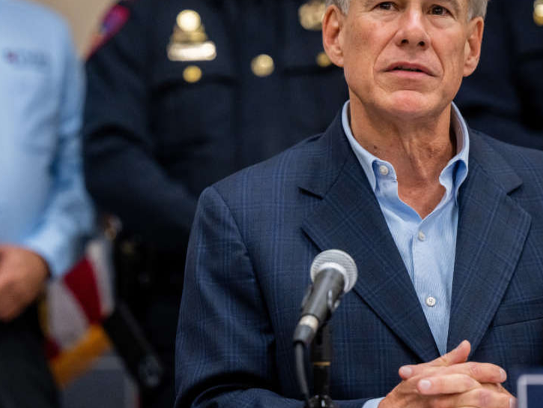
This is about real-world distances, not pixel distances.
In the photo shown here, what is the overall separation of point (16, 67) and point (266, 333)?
3.06 m

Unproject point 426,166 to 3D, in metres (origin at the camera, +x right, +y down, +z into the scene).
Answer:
(0.33, -0.08, 5.00)

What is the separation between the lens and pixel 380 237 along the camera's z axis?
470cm

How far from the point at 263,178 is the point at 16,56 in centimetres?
278

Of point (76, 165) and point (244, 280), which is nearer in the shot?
point (244, 280)

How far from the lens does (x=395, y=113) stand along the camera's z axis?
481 cm

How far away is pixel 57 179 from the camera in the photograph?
7722mm

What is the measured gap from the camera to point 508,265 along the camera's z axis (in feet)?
15.4

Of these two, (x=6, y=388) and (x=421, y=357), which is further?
(x=6, y=388)

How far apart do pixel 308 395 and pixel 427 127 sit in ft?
4.69

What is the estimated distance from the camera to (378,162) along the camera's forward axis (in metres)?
4.91

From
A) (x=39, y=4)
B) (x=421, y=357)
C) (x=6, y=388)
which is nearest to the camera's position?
(x=421, y=357)

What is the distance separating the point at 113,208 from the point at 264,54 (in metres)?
0.69

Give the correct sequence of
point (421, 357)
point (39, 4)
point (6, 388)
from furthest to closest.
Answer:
1. point (39, 4)
2. point (6, 388)
3. point (421, 357)

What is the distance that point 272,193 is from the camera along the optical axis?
4.91 meters

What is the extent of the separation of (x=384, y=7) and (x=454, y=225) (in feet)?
1.57

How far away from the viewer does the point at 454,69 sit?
4925 mm

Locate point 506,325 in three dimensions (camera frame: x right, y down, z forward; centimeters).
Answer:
(46, 24, 461)

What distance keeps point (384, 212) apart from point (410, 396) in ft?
2.61

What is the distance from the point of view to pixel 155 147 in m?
7.24

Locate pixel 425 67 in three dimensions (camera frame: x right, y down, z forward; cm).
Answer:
(31, -28, 483)

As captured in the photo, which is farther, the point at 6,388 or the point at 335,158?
the point at 6,388

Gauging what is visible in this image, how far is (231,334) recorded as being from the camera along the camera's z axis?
4611 mm
